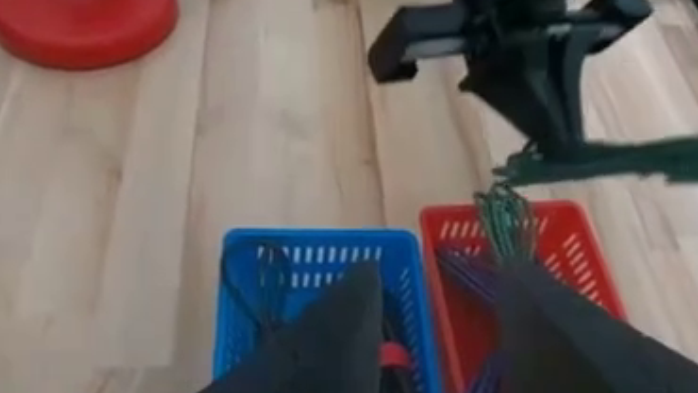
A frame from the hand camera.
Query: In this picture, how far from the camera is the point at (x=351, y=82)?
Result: 20.3 in
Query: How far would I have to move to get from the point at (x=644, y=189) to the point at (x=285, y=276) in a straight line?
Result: 12.1 in
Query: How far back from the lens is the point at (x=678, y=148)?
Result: 10.2 in
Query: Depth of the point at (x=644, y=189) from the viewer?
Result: 19.2 in
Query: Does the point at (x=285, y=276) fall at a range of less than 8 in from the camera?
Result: no
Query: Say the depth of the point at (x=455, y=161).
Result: 18.9 in
